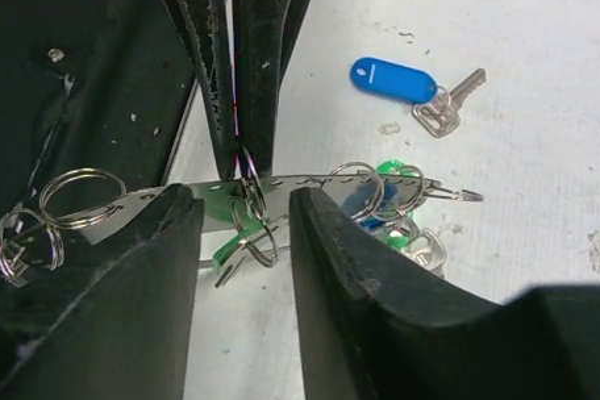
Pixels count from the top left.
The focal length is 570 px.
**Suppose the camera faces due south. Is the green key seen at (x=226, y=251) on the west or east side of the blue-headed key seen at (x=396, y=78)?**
East.

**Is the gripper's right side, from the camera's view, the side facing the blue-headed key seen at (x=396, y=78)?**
Yes.

